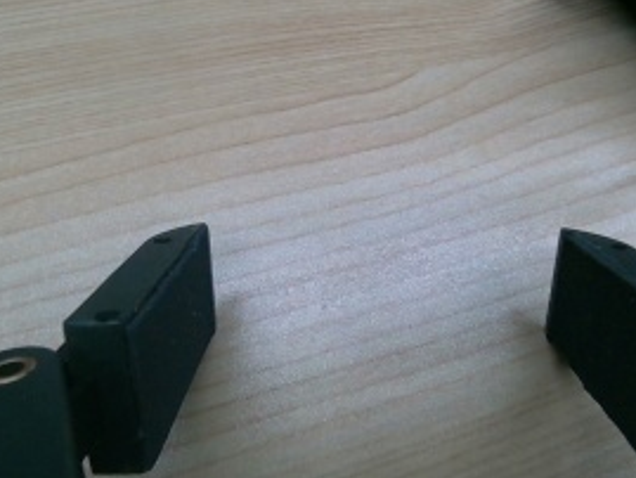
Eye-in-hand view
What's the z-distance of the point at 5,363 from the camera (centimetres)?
6.4cm
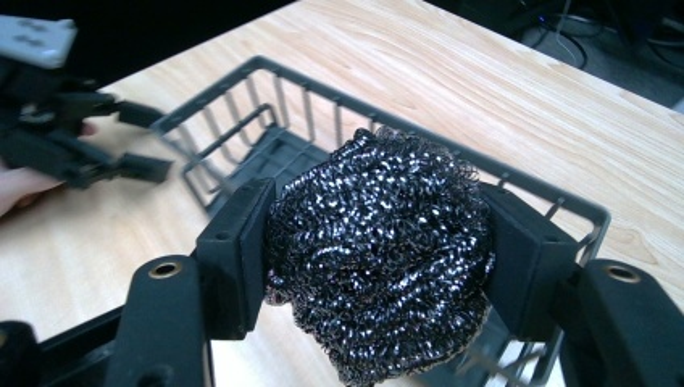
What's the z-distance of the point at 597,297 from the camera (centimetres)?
6.1cm
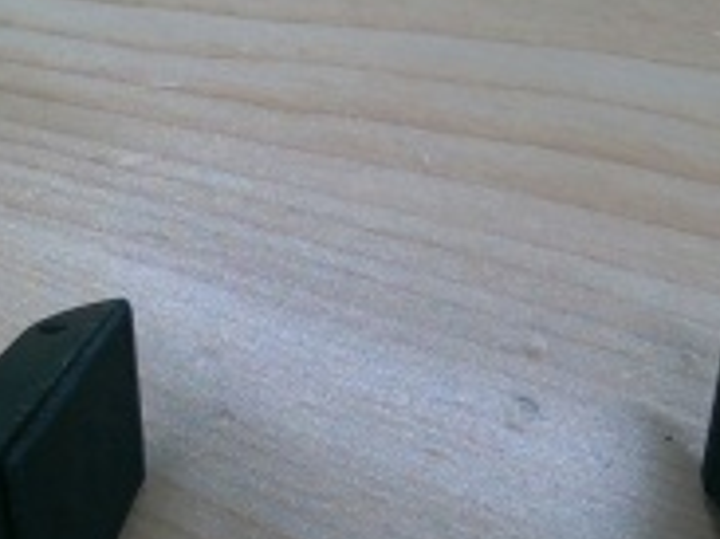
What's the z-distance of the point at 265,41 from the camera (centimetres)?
14.0cm
